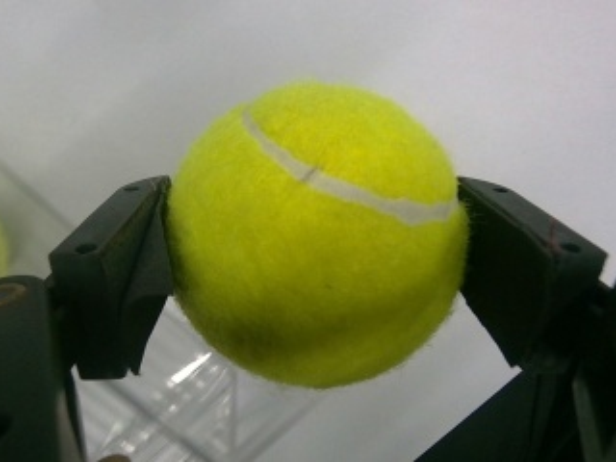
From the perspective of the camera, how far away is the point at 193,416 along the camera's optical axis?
0.22 meters

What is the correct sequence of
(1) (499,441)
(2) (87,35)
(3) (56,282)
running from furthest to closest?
1. (1) (499,441)
2. (2) (87,35)
3. (3) (56,282)

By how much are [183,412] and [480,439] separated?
170mm

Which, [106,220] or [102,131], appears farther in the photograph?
[102,131]

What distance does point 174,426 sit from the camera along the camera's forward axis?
0.708 ft

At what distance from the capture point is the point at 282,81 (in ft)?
0.62

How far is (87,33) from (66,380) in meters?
0.17

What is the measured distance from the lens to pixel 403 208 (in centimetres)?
7.9

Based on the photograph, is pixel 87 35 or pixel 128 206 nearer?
pixel 128 206

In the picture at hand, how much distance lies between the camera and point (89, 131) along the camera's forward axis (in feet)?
0.59

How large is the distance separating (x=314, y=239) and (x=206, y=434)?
188mm

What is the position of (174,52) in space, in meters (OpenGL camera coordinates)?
(-0.058, 0.077, -0.179)

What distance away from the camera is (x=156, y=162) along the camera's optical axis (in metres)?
0.19

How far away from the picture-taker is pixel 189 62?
181 millimetres

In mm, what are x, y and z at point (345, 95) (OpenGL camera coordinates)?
(8, 28, -88)

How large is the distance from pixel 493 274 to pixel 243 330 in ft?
0.18

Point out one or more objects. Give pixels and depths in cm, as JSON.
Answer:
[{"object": "tennis ball", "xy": [318, 231], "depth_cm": 7.5}]

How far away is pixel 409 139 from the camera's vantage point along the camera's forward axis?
0.08 metres
